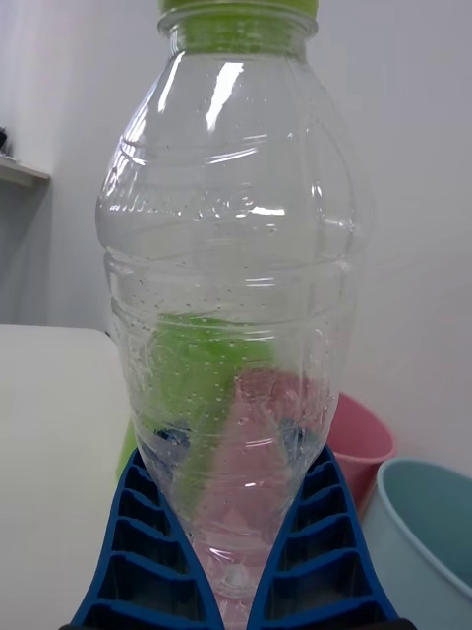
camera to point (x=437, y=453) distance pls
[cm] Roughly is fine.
41 cm.

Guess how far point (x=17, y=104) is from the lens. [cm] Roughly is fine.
174 cm.

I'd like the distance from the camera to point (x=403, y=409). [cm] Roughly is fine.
44 cm.

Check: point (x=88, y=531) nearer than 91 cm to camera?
Yes.

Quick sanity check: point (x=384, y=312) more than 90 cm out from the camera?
No.

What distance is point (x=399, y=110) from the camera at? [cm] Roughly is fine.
47 cm.

